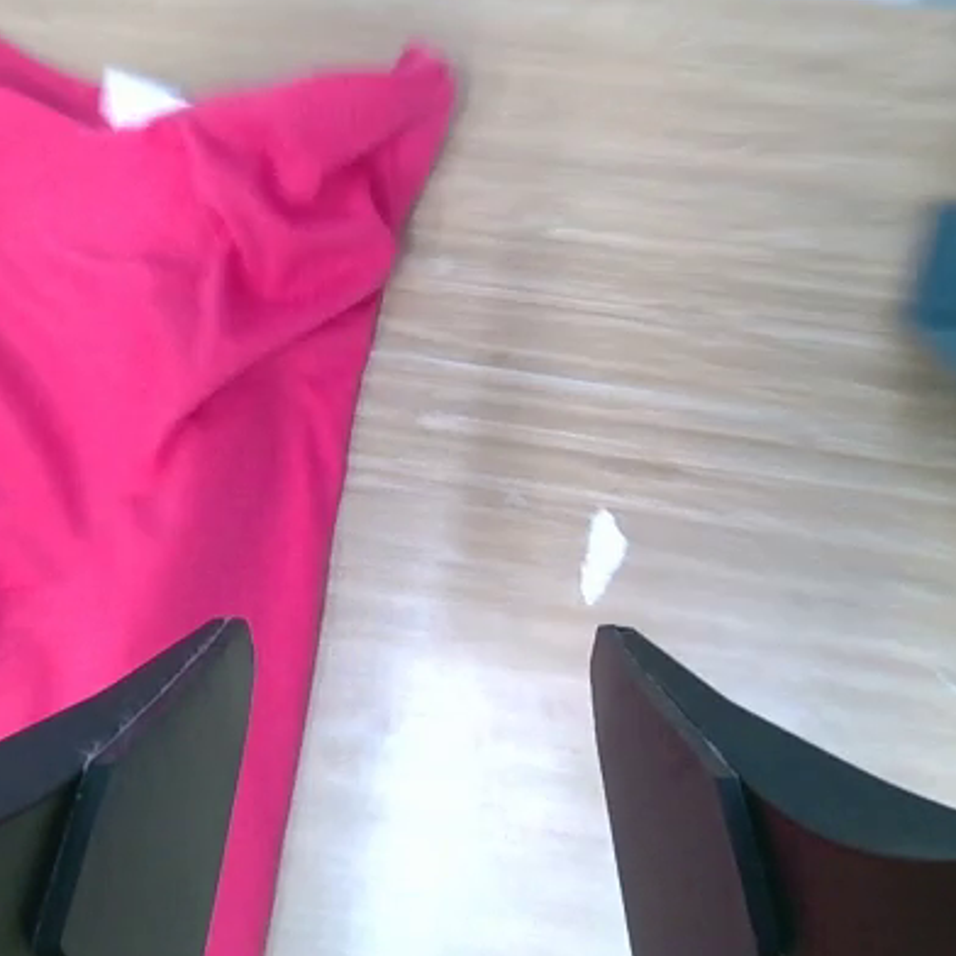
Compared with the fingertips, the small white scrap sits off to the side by 5.7 centimetres to the right.
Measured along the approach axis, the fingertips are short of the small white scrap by 10.9 centimetres.
